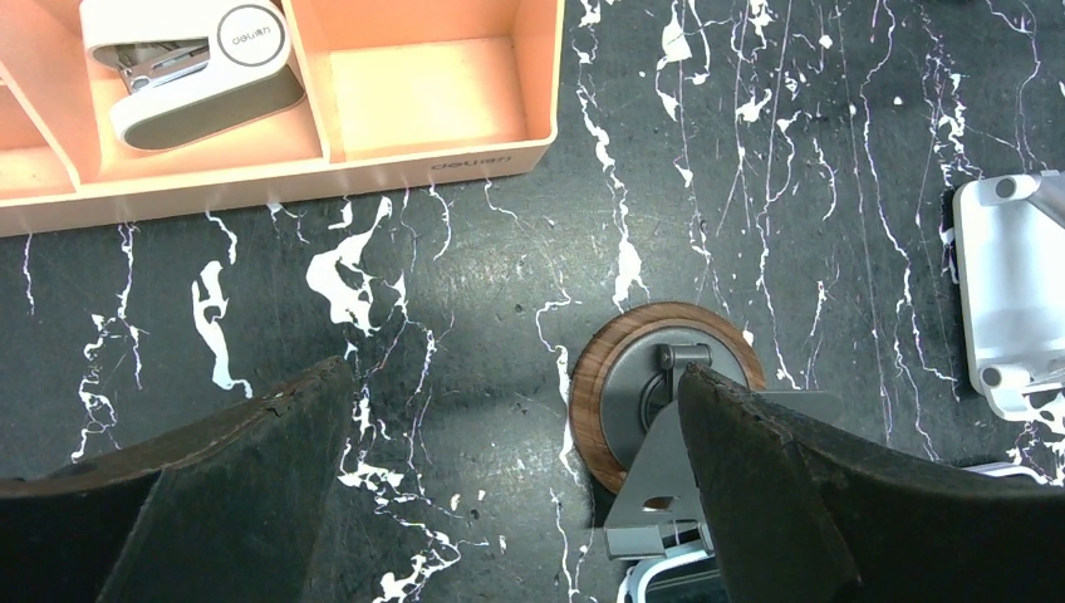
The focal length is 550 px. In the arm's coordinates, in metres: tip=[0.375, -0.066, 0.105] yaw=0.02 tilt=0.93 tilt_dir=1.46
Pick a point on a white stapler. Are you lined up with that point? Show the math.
White stapler: at (197, 53)
Where the gripper would land, going straight down: (481, 355)
Error right in the image ≈ -0.098 m
Error up in the image ≈ 0.102 m
Image right, in the arm's axes = (cos(yaw), sin(yaw)) = (cos(0.02), sin(0.02)) = (1.000, 0.020)
Image up, in the arm's axes = (-sin(yaw), cos(yaw)) = (-0.020, 1.000)
Move = error right × image right + error up × image up = -0.098 × (1.000, 0.020) + 0.102 × (-0.020, 1.000) = (-0.100, 0.100) m
Goal = tip + move = (0.375, -0.066) + (-0.100, 0.100) = (0.275, 0.034) m
Length of the move = √((-0.100)² + 0.100²) = 0.141 m
Lined up (within 0.02 m)? 0.141 ≥ 0.02, so no
